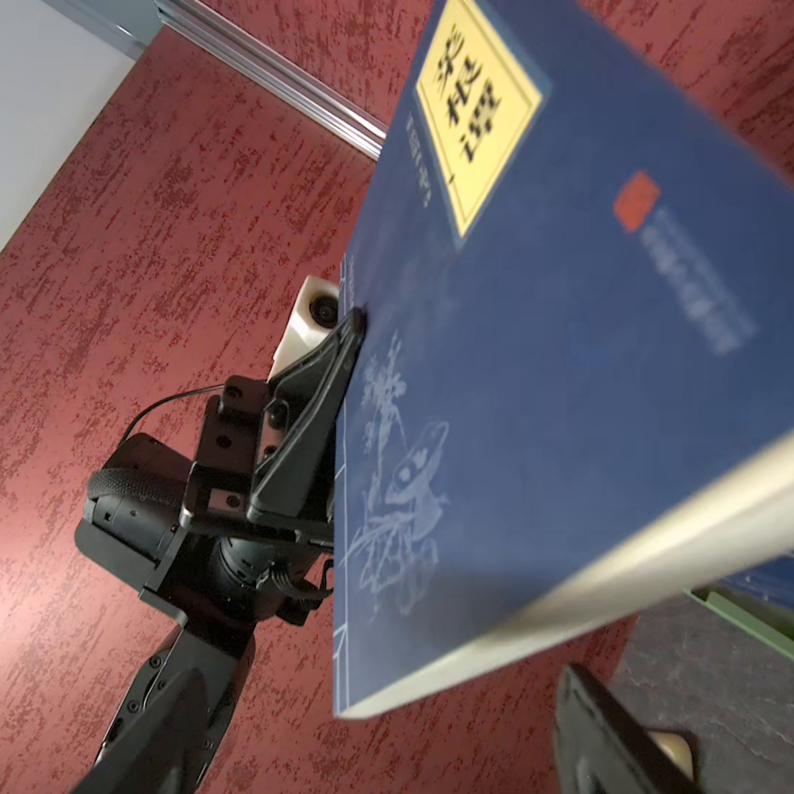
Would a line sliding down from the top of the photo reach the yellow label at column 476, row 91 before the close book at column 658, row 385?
Yes.
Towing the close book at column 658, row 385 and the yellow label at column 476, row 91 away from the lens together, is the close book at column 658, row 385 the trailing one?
Yes.
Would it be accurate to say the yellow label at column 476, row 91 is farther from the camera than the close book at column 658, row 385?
Yes.
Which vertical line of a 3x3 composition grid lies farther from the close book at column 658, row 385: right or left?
Left.
